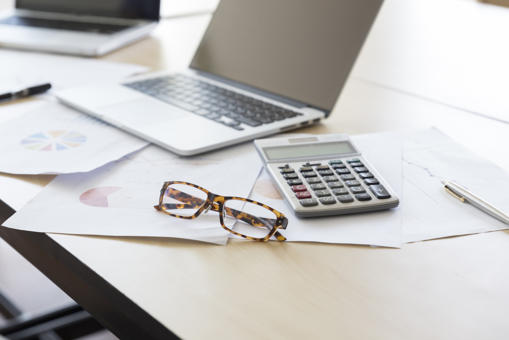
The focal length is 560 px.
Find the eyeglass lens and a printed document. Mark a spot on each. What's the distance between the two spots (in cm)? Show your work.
Eyeglass lens: at (248, 218), depth ≈ 54.9 cm
Printed document: at (139, 195), depth ≈ 59.3 cm
Gap in the image plane ≈ 11.7 cm
Depth gap = 59.3 - 54.9 = 4.4 cm
Total distance = √(gap in the image plane² + depth gap²) = √(11.7² + 4.4²) = 12.5 cm
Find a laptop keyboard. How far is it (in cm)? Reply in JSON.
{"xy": [212, 100], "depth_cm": 79.7}
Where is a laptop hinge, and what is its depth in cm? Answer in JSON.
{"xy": [258, 91], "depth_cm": 82.7}
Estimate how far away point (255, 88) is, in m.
0.83
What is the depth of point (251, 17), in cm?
86.7
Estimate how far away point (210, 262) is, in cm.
50.9
